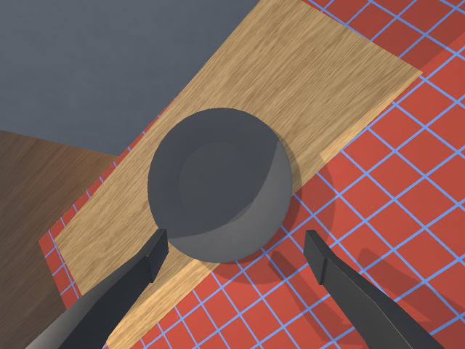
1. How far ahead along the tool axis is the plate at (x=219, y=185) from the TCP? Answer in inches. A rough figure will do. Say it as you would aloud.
Five inches.
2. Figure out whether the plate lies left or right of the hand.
Left.
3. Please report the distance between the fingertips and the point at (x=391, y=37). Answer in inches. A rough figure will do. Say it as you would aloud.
Twelve inches.
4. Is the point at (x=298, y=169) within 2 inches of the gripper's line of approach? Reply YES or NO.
NO.
